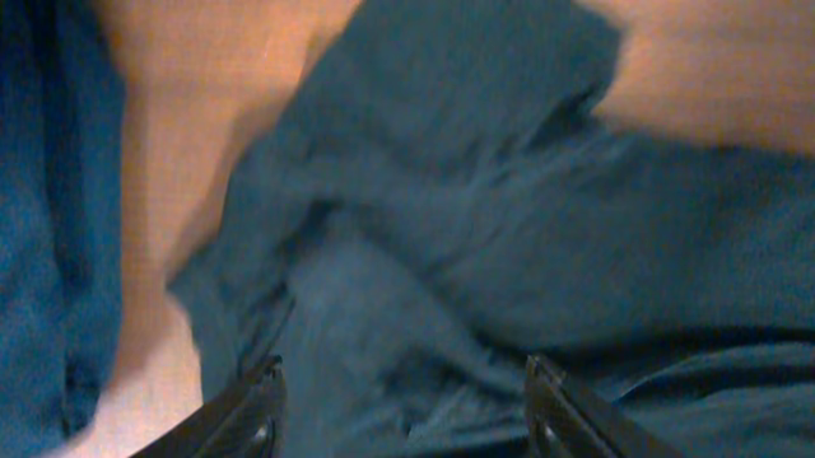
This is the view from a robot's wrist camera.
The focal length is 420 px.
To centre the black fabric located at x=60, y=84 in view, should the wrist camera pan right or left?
left
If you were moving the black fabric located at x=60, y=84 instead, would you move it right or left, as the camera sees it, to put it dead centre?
right
